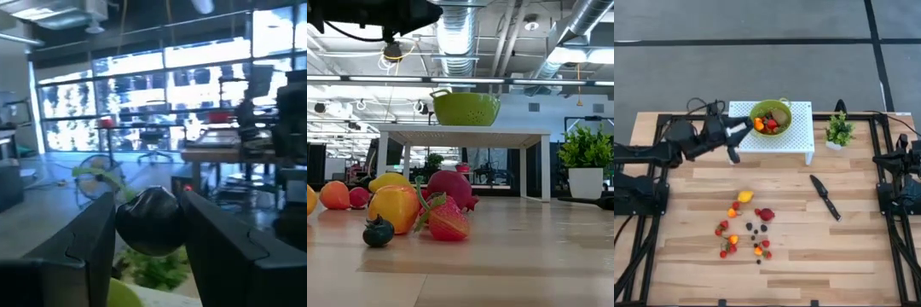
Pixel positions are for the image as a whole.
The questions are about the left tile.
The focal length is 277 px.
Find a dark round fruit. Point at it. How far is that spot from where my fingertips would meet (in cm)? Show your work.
Where the fingertips would meet: at (152, 204), depth ≈ 11.0 cm
Dark round fruit: at (150, 223), depth ≈ 9.2 cm
Ahead = object depth − fingertip depth = 9.2 − 11.0 = -1.8 cm
Right of the fingertips ≈ -0.2 cm
Down from the fingertips ≈ 0.3 cm
Total distance = √(ahead² + right² + down²) = √((-1.8)² + (-0.2)² + 0.3²) = 1.8 cm
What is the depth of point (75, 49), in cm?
490.7
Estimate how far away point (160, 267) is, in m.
0.446
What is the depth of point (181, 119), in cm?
429.1
